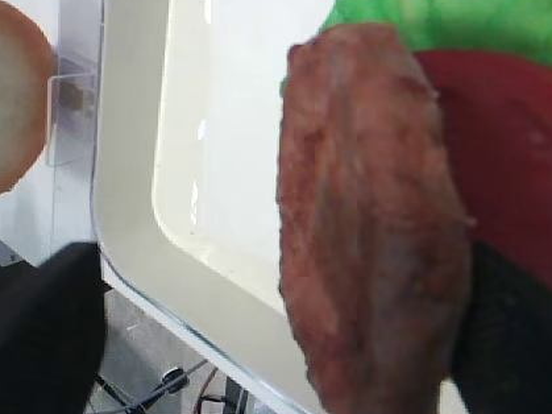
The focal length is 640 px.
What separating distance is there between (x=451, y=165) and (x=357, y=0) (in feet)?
0.165

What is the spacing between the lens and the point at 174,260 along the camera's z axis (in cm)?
28.0

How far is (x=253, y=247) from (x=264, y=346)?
0.037 m

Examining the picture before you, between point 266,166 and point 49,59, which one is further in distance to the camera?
point 49,59

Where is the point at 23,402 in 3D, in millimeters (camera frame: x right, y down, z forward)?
(-34, 26, 90)

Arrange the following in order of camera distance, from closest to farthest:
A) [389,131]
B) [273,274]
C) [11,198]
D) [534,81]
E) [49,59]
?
1. [389,131]
2. [534,81]
3. [273,274]
4. [49,59]
5. [11,198]

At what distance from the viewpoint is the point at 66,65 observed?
11.47 inches

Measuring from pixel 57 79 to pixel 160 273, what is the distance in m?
0.094

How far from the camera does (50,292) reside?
0.098 meters

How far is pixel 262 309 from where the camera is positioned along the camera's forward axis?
25.7 cm

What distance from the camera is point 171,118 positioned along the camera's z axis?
26.4 cm

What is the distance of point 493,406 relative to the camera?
0.104m

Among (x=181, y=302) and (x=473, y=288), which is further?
(x=181, y=302)

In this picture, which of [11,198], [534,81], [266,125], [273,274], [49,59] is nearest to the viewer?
[534,81]

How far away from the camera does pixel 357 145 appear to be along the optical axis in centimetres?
10.7

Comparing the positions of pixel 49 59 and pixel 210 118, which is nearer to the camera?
pixel 210 118

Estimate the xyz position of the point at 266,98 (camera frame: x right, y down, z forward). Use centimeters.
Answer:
(-0.3, -3.9, 22.7)

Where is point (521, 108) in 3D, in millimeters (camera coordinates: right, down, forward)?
(53, -21, 139)

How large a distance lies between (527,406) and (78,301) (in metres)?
0.071

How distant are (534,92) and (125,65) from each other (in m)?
0.163

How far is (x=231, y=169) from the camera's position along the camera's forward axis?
0.249m

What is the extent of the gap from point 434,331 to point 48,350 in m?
0.059

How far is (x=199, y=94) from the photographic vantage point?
250 millimetres
